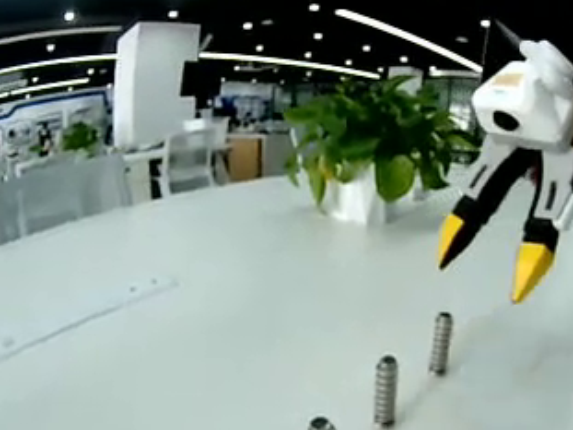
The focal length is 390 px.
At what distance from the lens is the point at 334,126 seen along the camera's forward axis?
72.3 cm

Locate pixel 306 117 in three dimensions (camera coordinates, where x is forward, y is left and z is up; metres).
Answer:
(0.828, -0.035, 0.211)

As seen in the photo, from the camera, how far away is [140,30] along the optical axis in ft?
15.688

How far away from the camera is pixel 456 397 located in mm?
262

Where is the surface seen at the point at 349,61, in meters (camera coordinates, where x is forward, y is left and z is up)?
(6.189, -0.891, 2.596)

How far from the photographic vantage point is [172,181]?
3129 mm

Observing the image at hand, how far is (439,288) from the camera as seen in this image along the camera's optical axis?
0.466m

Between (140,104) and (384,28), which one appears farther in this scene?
(384,28)

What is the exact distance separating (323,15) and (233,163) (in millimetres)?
2643

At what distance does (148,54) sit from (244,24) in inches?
67.68

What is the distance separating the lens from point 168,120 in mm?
5183

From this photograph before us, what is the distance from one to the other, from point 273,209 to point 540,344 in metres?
0.678

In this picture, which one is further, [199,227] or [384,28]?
[384,28]

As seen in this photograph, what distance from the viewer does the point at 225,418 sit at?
10.44 inches

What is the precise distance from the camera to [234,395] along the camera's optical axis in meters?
0.291

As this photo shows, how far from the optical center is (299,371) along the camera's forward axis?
0.318 metres

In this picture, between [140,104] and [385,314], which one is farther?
[140,104]

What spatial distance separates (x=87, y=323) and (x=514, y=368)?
0.476m

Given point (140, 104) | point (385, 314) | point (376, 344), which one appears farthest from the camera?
point (140, 104)

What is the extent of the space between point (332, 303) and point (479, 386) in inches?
8.04

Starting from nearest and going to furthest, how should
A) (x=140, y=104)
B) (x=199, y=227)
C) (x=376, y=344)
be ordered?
(x=376, y=344) → (x=199, y=227) → (x=140, y=104)

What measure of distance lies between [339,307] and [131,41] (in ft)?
18.546

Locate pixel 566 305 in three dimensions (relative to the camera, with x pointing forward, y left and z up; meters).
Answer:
(0.395, -0.355, -0.107)
